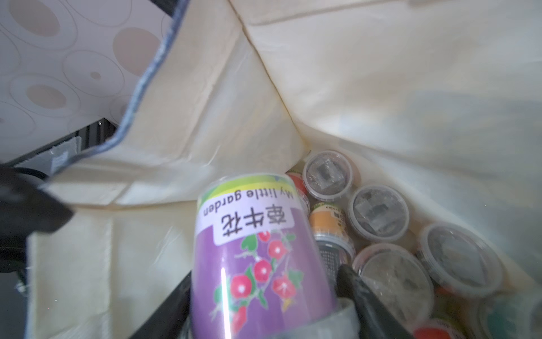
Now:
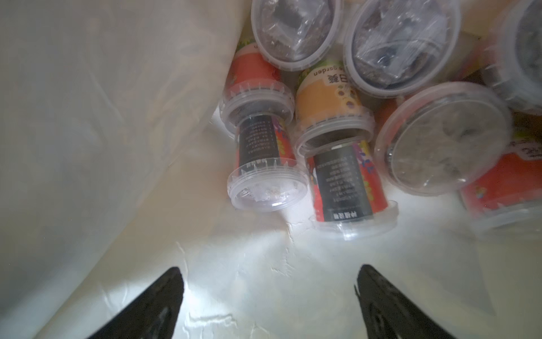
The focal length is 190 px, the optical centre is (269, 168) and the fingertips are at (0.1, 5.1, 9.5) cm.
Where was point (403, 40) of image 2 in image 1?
[381, 212]
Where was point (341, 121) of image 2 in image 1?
[336, 239]
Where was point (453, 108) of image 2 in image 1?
[399, 259]
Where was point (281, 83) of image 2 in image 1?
[307, 198]
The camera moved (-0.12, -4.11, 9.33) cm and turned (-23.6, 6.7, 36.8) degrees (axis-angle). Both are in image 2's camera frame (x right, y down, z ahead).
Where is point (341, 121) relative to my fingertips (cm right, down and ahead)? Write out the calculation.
In image 1: (336, 239)
Lens distortion: small, but non-square pixels can throw off triangulation
Depth ≈ 14.0 cm
Right of the camera ≈ 5.3 cm
Down from the camera ≈ -3.2 cm
From the fingertips = (right, down, depth) - fingertips = (5.3, -3.2, 14.0) - (0.1, 5.1, 9.5) = (5.2, -8.3, 4.5) cm
If I closed now, would that point be between the fingertips? no
